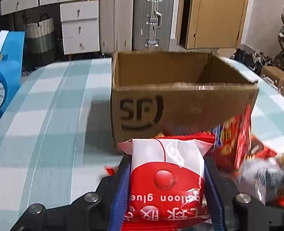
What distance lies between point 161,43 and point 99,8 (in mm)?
957

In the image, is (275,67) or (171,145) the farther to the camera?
(275,67)

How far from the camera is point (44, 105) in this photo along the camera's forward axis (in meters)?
0.553

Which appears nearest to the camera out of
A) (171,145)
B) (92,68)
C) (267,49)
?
(171,145)

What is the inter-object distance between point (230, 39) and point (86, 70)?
128.98 inches

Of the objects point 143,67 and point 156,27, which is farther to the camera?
point 156,27

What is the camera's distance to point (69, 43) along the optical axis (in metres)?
2.230

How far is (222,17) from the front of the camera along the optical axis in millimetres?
2886

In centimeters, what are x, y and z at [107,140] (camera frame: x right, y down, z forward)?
(-8.0, 5.7, 44.5)

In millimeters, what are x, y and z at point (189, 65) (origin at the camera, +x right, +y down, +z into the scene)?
(137, -149, 549)

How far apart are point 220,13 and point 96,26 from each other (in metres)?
2.111

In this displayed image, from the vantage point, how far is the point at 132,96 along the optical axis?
344 millimetres

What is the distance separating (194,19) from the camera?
2.821m

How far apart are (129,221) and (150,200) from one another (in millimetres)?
17

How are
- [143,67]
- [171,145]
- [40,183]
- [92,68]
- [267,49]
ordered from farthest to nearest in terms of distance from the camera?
[267,49]
[92,68]
[143,67]
[40,183]
[171,145]

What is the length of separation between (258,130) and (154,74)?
345 mm

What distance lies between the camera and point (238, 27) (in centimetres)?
305.6

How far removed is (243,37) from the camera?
10.563 feet

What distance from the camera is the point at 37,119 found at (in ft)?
1.629

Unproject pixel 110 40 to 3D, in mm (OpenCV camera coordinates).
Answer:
(-437, -968, 2385)

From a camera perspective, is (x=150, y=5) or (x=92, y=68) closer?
(x=92, y=68)

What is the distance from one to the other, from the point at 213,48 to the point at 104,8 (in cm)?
208.7

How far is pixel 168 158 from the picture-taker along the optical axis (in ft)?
0.336
